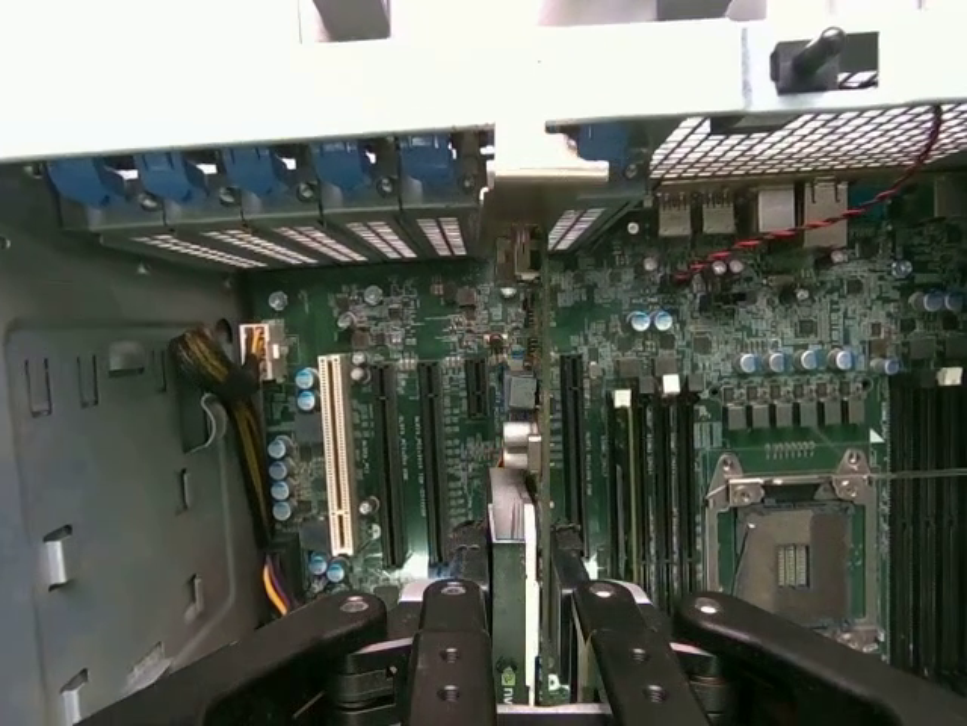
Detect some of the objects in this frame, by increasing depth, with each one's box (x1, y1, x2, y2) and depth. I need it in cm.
- black power cable bundle: [169, 327, 295, 614]; 19.3 cm
- green motherboard: [249, 186, 967, 656]; 25.4 cm

